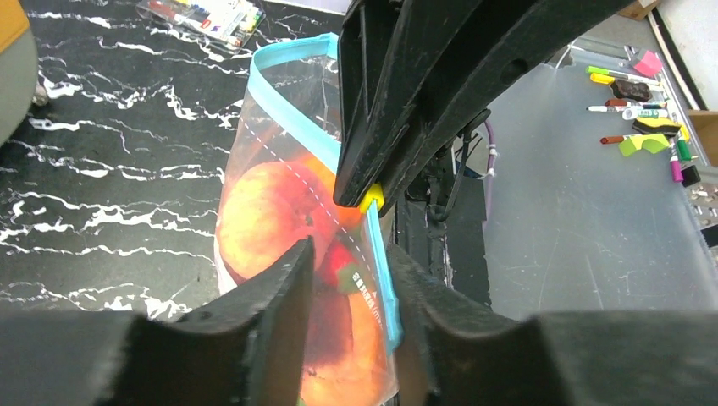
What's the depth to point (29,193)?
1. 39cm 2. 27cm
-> 1
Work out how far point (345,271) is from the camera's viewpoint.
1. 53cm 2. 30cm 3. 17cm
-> 3
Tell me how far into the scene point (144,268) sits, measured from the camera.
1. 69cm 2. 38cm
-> 2
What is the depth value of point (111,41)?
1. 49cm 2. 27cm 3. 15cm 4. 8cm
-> 1
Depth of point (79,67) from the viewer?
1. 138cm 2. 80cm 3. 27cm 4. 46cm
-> 4
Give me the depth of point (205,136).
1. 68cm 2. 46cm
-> 2
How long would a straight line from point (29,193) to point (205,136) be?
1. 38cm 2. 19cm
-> 2
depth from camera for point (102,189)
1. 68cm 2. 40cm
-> 2
